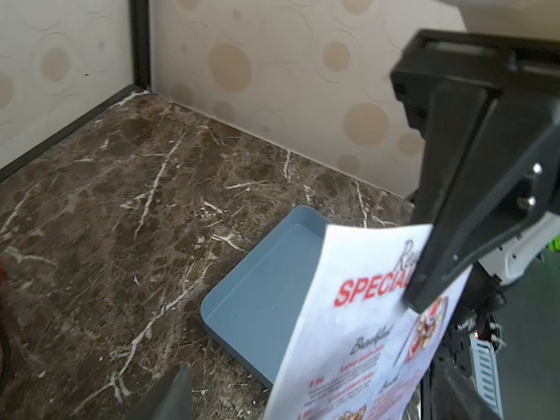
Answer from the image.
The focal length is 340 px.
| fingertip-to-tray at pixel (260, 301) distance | 43 centimeters |
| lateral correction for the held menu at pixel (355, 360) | right |
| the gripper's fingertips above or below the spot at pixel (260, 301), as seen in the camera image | below |
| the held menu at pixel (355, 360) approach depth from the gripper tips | 2 centimeters |
